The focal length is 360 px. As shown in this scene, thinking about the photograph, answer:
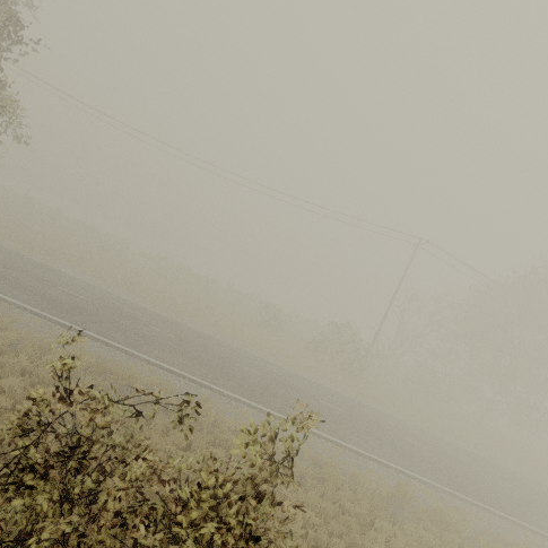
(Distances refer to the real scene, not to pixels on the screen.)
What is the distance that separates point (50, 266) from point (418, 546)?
77.1ft

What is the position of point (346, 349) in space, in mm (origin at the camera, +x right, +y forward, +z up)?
(5474, 27043, -5821)

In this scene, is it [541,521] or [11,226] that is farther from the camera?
[11,226]

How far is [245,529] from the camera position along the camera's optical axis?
10.7 ft

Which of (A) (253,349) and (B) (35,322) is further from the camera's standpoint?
(A) (253,349)

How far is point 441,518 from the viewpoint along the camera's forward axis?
515 inches

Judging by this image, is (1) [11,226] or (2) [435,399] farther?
(2) [435,399]

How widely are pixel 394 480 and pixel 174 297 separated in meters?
20.1

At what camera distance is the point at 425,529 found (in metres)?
11.9

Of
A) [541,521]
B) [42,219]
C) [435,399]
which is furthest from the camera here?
[42,219]

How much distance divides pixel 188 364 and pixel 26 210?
29.6m

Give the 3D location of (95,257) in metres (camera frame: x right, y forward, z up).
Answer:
(-14.74, 30.06, 1.28)

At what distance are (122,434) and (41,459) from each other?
760cm

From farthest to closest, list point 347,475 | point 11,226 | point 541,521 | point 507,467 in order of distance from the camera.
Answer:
point 11,226
point 507,467
point 541,521
point 347,475

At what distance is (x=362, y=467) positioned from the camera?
14.5 meters

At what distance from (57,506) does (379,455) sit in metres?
15.0

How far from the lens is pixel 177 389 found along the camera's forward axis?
564 inches

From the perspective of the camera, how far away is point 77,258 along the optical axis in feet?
83.8

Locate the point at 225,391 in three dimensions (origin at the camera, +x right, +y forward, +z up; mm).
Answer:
(-2135, 15602, -5211)

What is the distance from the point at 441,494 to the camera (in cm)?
1502
